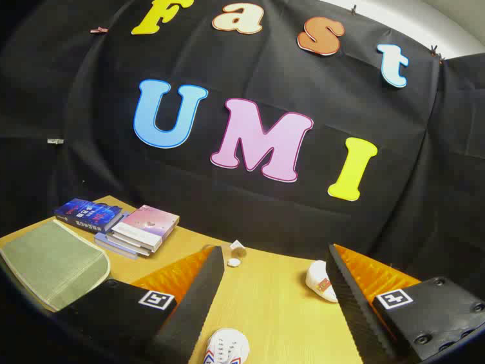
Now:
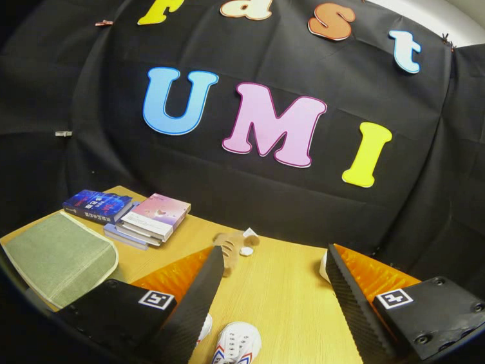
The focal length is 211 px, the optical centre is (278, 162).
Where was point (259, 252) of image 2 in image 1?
[246, 263]
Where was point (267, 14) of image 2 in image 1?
[258, 28]
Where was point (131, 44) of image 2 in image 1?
[123, 53]
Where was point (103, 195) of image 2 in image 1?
[93, 205]
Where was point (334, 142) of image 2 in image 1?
[320, 157]
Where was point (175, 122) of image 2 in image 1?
[165, 135]
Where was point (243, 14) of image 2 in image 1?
[234, 27]
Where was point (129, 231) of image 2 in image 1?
[119, 241]
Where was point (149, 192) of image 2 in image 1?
[138, 203]
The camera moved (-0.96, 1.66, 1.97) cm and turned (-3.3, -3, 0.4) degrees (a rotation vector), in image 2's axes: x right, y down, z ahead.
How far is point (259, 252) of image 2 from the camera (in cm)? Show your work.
Match in image 1: (246, 263)
Lens distortion: too large to triangulate
Estimated depth ≈ 66.9 cm
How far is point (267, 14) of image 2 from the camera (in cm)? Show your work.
Match in image 1: (258, 28)
Lens distortion: too large to triangulate
Estimated depth ≈ 70.1 cm
